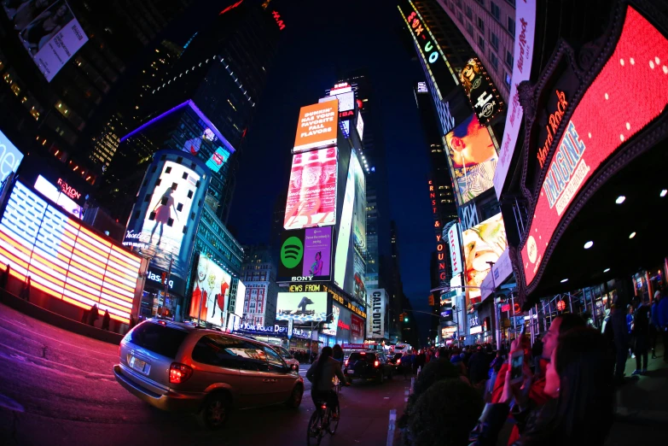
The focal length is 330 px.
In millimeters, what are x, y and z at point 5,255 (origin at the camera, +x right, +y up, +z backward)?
(-18576, -1809, -18766)

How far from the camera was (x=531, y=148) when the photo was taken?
10.8 meters

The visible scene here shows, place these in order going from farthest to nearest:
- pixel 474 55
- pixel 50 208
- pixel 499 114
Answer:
pixel 474 55 > pixel 499 114 > pixel 50 208

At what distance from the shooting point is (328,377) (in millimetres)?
6547

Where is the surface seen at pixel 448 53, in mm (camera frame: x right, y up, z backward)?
(16419, 24322, -47656)

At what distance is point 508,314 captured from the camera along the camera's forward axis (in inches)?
1123

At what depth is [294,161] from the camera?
77.7 metres

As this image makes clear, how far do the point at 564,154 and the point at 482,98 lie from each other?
92.1ft

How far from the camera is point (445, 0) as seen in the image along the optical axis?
41.4 metres

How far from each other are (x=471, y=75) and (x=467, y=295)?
1116 inches

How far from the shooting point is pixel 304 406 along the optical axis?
10.2 meters

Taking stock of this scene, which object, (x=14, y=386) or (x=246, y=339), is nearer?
(x=14, y=386)

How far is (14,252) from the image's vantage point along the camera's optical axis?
763 inches

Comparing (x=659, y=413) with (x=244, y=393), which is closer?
(x=659, y=413)

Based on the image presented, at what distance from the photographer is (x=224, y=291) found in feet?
209

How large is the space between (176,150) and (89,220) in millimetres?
23157

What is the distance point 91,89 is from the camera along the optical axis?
6394cm

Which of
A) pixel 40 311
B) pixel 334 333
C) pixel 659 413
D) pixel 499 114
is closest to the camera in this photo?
pixel 659 413

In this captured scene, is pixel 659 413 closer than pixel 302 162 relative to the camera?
Yes

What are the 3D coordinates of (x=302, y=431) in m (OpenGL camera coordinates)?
(-0.66, -4.39, -6.98)

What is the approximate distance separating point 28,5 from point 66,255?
2388cm

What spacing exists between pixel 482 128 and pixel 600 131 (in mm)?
37296

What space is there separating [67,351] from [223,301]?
174ft
